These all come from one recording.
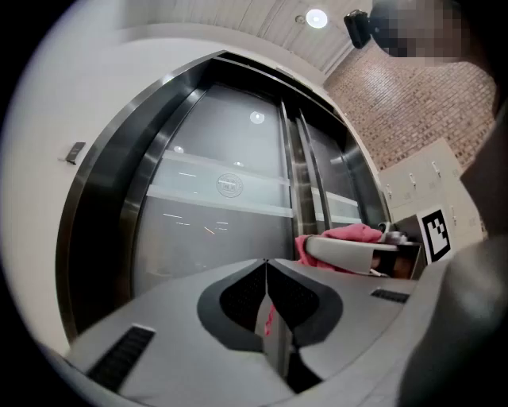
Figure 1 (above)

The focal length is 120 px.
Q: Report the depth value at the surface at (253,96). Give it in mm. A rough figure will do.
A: 964
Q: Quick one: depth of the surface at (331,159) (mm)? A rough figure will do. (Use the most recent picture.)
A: 973
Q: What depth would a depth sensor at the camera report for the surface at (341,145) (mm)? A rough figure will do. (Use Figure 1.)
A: 1234
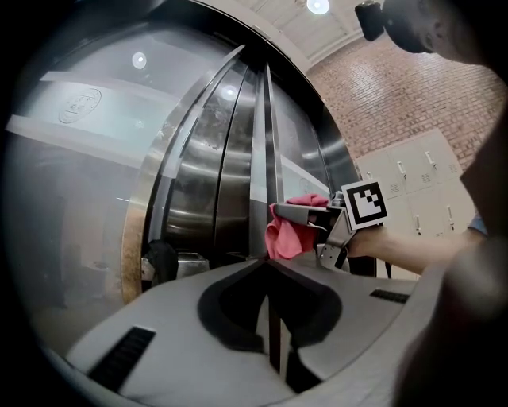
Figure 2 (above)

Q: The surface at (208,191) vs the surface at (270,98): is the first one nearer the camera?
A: yes
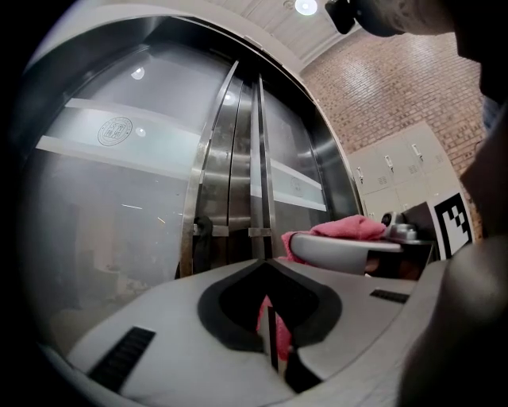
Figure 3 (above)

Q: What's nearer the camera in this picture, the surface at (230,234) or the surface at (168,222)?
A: surface at (168,222)
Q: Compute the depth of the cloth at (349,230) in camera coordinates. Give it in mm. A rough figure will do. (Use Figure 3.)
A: 100
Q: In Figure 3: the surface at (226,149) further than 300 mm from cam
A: yes
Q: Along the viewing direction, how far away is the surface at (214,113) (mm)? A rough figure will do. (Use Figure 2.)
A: 291
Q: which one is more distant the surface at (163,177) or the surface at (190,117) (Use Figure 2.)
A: surface at (190,117)
